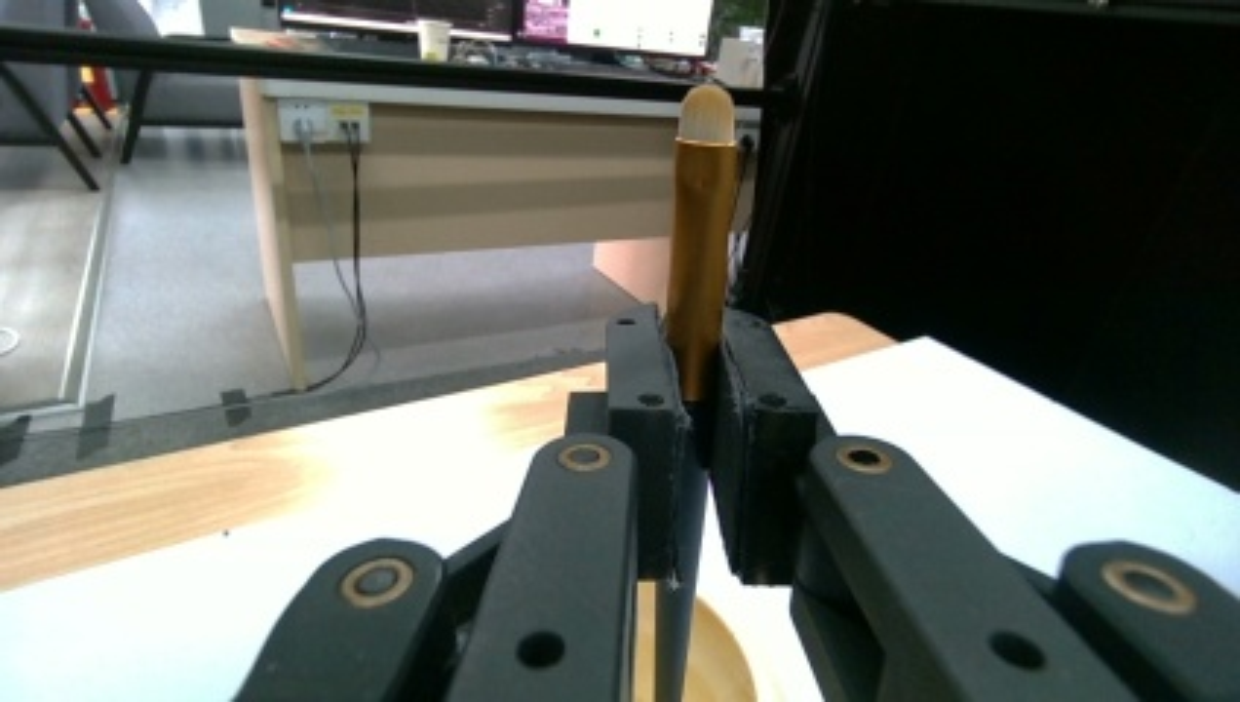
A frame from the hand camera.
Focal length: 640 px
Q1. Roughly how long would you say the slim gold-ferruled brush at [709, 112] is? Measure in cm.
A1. 4.6 centimeters.

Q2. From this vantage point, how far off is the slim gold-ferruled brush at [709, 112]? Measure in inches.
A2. 3.5 inches.

